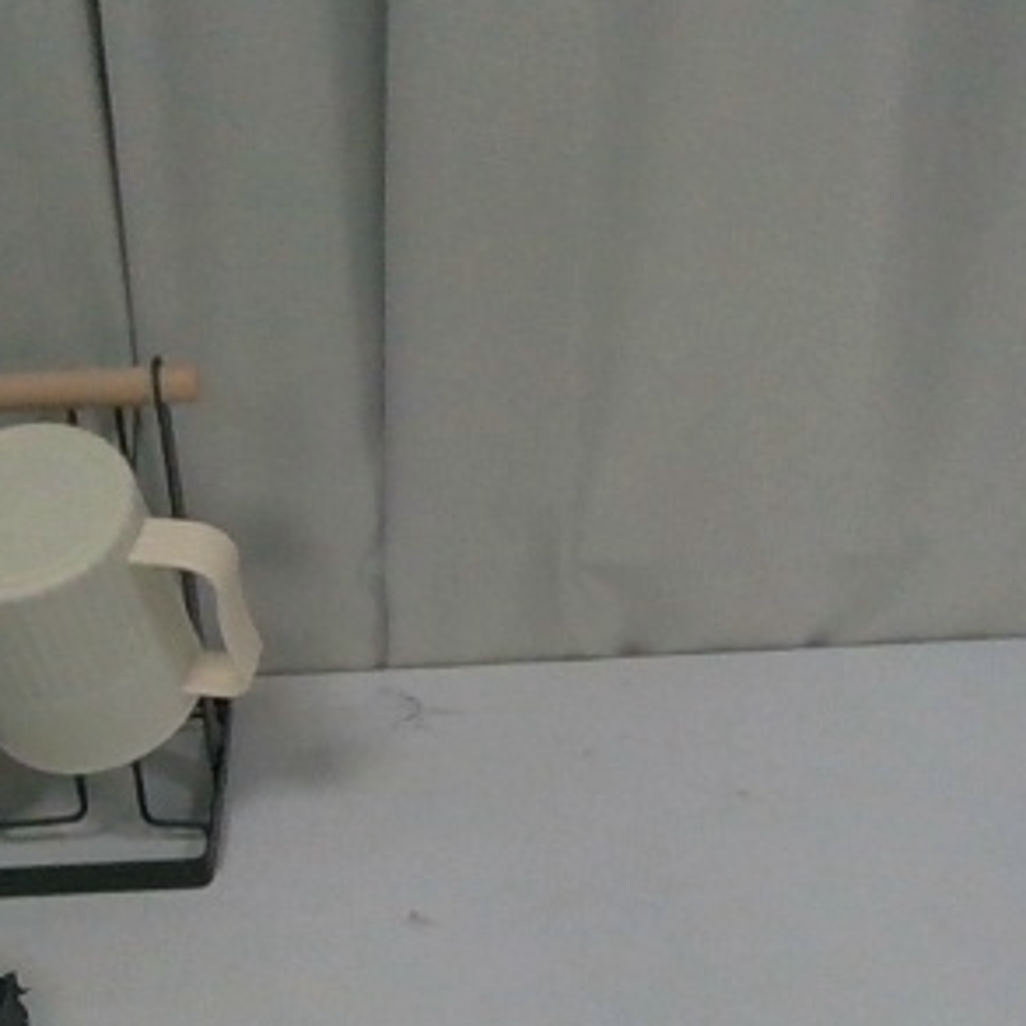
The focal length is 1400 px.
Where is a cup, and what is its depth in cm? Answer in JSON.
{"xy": [47, 576], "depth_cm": 41.5}
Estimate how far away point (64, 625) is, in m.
0.43
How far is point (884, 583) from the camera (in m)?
0.63
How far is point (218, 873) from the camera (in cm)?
52.6
